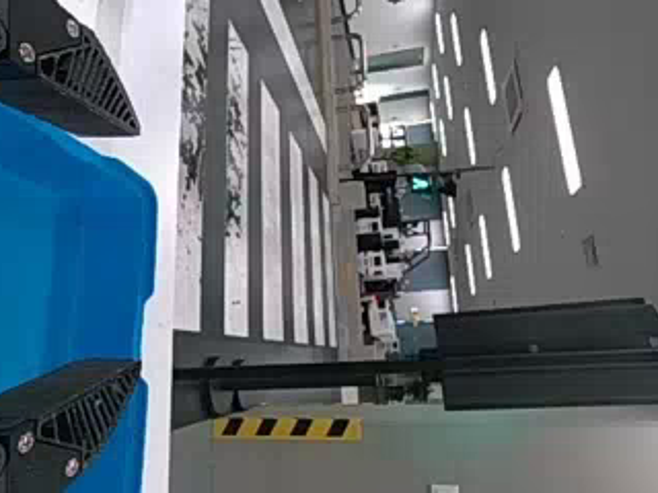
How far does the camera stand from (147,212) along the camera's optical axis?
0.453 meters

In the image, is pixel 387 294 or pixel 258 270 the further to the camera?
pixel 387 294

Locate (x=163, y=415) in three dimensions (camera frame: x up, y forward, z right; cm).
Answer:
(-22.2, 56.8, -21.7)

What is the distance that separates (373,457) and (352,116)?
513.4 centimetres

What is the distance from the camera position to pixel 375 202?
6457 mm

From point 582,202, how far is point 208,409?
3357 millimetres

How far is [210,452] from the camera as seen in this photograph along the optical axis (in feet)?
7.484

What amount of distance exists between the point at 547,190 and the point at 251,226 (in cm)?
295.4

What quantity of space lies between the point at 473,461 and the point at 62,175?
221.3cm

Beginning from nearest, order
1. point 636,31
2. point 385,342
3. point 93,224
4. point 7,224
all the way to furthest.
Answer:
1. point 7,224
2. point 93,224
3. point 636,31
4. point 385,342

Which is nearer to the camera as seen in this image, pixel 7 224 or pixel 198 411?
pixel 7 224

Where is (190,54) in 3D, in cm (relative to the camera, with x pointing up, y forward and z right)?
(109.1, 246.4, -79.0)

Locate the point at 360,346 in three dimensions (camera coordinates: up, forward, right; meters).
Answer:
(-1.399, 6.313, 0.429)

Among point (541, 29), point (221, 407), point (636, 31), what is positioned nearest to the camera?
point (221, 407)

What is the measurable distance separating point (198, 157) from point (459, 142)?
447.2cm

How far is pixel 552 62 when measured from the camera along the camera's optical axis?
4283 mm

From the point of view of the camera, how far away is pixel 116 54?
53.8 cm

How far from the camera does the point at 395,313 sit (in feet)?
21.131

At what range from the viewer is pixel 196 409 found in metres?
2.179

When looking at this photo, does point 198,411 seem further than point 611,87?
No

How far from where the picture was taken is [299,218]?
15.272ft

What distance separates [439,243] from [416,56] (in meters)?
2.659

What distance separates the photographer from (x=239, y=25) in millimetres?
3328
